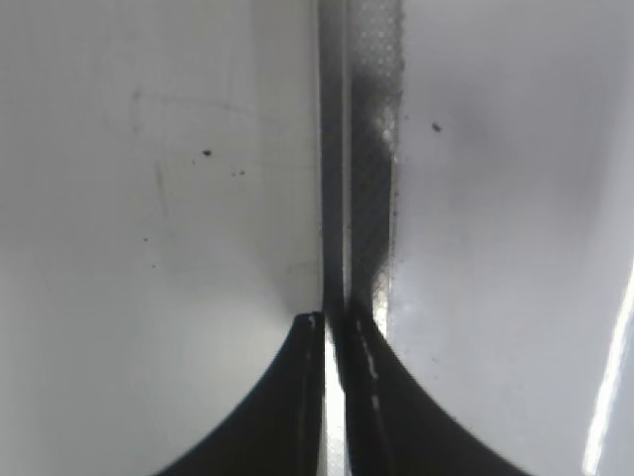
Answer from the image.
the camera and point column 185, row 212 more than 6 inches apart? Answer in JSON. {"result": false}
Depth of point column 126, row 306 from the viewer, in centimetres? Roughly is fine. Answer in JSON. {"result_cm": 12}
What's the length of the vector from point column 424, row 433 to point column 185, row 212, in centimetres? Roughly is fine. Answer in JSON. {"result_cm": 7}
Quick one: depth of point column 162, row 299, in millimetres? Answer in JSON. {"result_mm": 120}
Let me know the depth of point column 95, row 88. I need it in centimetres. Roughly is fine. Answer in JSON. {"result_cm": 10}
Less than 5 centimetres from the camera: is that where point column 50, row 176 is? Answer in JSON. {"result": false}
